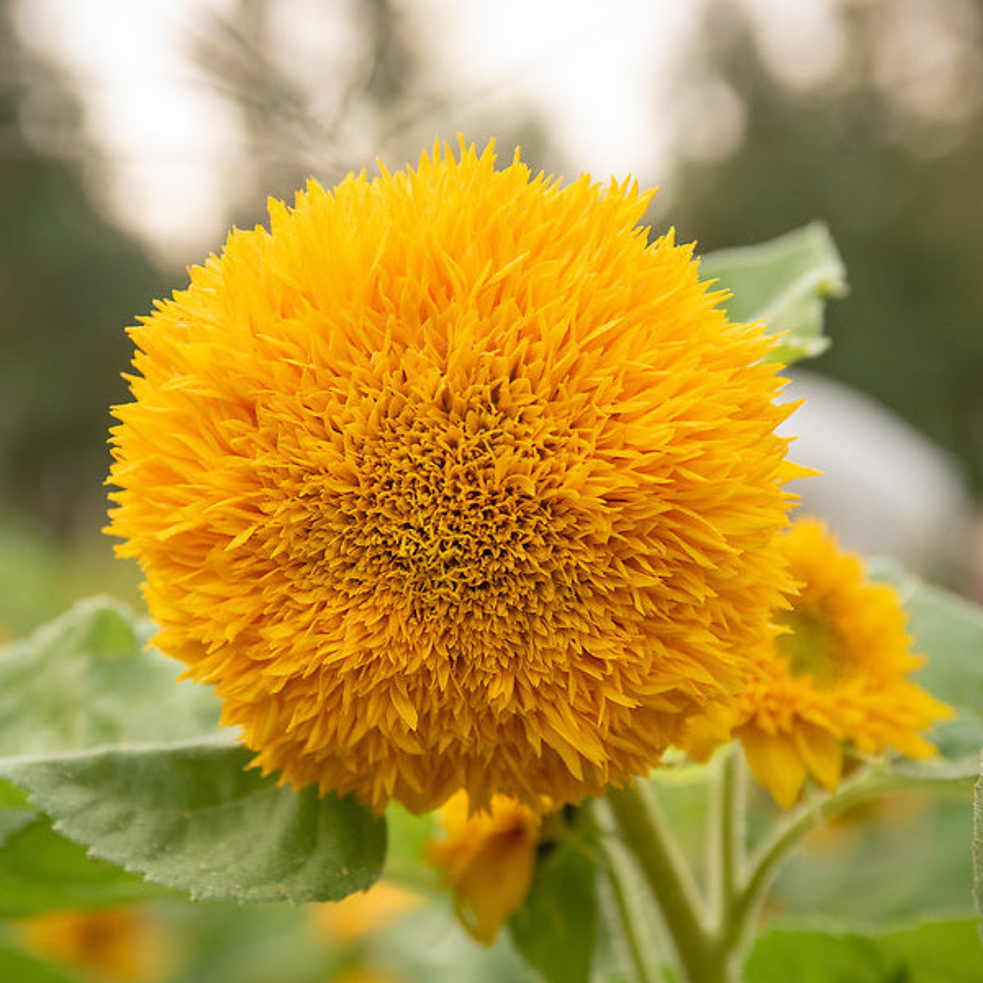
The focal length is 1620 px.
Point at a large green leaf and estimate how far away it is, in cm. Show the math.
Position in the image: (782, 287)
Endpoints: (710, 253), (821, 310)
Apparent size = sqrt((821 - 710)**2 + (310 - 253)**2) = 125 px
Physical size ~ 3.3 cm
Distance = focal length * physical size / apparent size = 1620 * 3.3 / 125 = 42.8 cm
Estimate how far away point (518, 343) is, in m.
0.288
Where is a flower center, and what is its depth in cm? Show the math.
Position in the image: (811, 646)
Endpoints: (788, 611), (836, 682)
Apparent size = sqrt((836 - 788)**2 + (682 - 611)**2) = 86 px
Physical size ~ 1.8 cm
Distance = focal length * physical size / apparent size = 1620 * 1.8 / 86 = 33.9 cm
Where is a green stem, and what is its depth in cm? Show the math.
Position in the image: (670, 885)
Endpoints: (625, 788), (715, 982)
Apparent size = sqrt((715 - 625)**2 + (982 - 788)**2) = 214 px
Physical size ~ 4.6 cm
Distance = focal length * physical size / apparent size = 1620 * 4.6 / 214 = 34.8 cm
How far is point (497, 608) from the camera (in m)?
0.286
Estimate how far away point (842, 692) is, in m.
0.334
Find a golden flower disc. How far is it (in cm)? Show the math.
Position in the image: (454, 487)
Endpoints: (135, 379), (779, 595)
Apparent size = sqrt((779 - 135)**2 + (595 - 379)**2) = 679 px
Physical size ~ 12.1 cm
Distance = focal length * physical size / apparent size = 1620 * 12.1 / 679 = 28.9 cm
